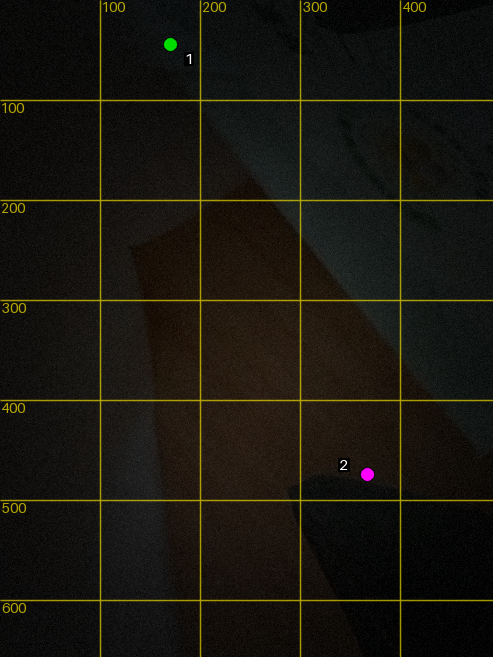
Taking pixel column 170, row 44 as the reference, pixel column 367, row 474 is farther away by 0.16 m.
